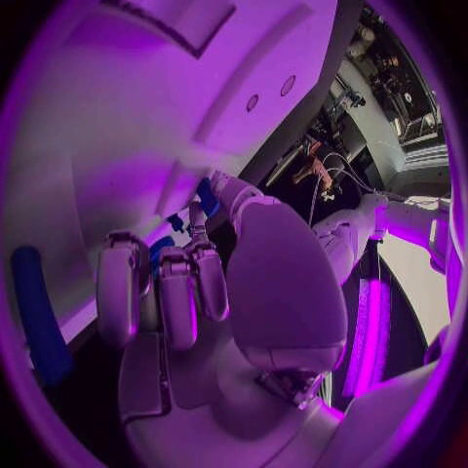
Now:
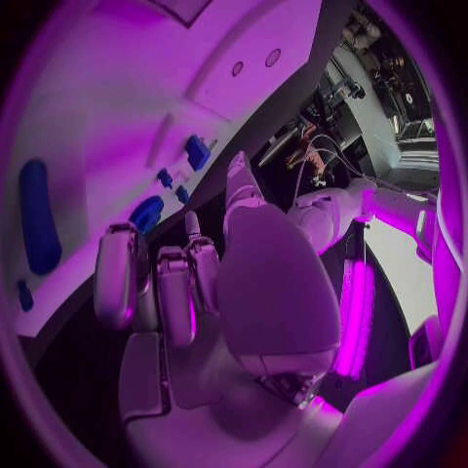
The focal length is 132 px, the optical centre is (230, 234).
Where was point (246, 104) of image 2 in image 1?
[258, 137]
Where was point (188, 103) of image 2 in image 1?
[199, 147]
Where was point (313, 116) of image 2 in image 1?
[318, 132]
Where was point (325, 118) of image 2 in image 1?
[332, 135]
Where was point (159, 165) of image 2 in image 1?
[169, 211]
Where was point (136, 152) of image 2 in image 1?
[144, 204]
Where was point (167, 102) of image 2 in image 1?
[175, 149]
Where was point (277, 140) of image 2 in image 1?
[283, 160]
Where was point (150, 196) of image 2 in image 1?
[161, 237]
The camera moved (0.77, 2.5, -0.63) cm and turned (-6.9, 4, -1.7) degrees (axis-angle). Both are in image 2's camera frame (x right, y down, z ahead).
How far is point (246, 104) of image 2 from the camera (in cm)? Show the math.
In image 1: (258, 137)
Lens distortion: too large to triangulate
Depth by eye ≈ 15.0 cm
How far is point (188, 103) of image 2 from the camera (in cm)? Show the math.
In image 1: (199, 147)
Lens distortion: too large to triangulate
Depth by eye ≈ 8.9 cm
